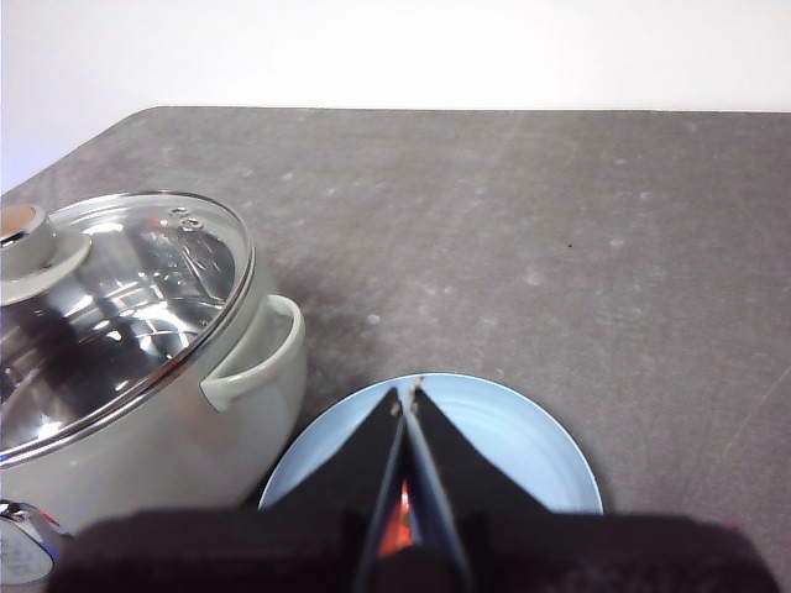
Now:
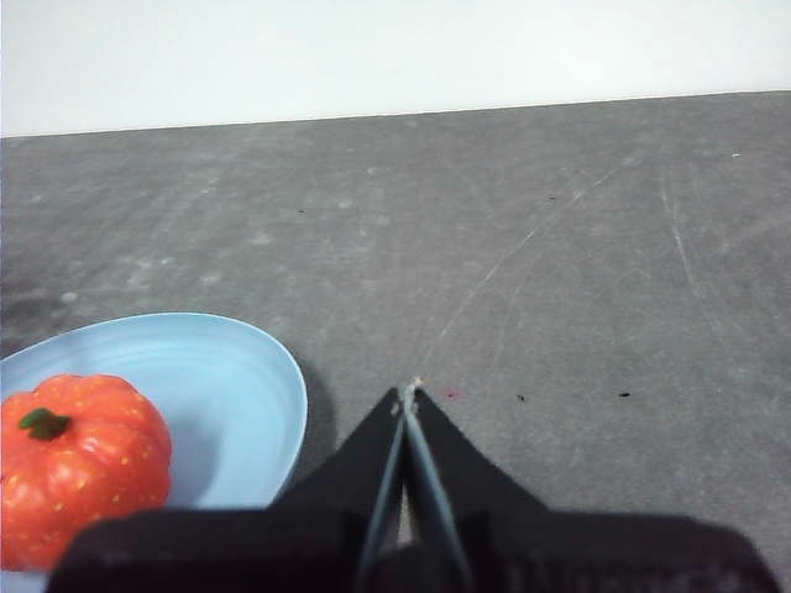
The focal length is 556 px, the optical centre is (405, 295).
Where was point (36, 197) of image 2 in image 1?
[330, 190]
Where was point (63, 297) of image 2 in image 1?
[369, 317]
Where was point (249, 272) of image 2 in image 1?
[524, 319]
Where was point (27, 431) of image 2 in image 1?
hidden
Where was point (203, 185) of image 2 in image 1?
[472, 196]
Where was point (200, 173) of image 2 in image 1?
[468, 178]
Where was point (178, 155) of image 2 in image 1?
[445, 149]
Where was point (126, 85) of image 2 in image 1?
[400, 67]
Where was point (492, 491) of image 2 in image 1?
on the gripper
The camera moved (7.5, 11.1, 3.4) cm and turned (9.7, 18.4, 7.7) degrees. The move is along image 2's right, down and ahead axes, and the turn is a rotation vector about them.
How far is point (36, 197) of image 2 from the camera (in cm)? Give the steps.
Match in image 1: (330, 190)
Lens distortion: small
Without the rotation = (330, 190) rotated by (-9.7, -18.4, -7.7) degrees = (127, 305)
Parallax in y = 305 − 197 = 108 px
Pixels from centre = 305 − 295 = 10 px
Depth = (focal length × move down − pixels from centre × move ahead) / parallax = (556 × 11.1 − 10 × 3.4) / 108 = (6171.6 − 34) / 108 = 6137.6 / 108 = 56.8 cm
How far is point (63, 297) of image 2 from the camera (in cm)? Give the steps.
Match in image 1: (369, 317)
Lens distortion: small
Without the rotation = (369, 317) rotated by (-9.7, -18.4, -7.7) degrees = (187, 437)
Parallax in y = 437 − 297 = 140 px
Pixels from centre = 437 − 295 = 142 px
Depth = (focal length × move down − pixels from centre × move ahead) / parallax = (556 × 11.1 − 142 × 3.4) / 140 = (6171.6 − 482.8) / 140 = 5688.8 / 140 = 40.6 cm
